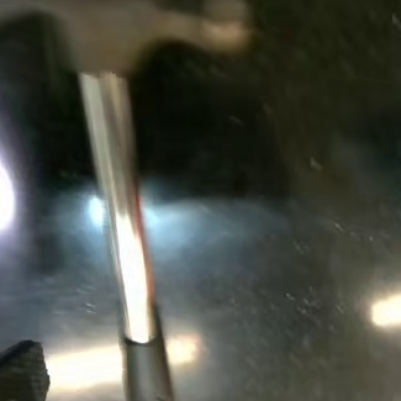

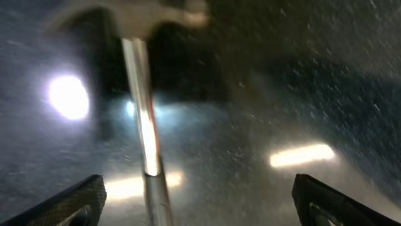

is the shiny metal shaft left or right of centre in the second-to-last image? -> Left.
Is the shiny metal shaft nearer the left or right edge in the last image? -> Left.
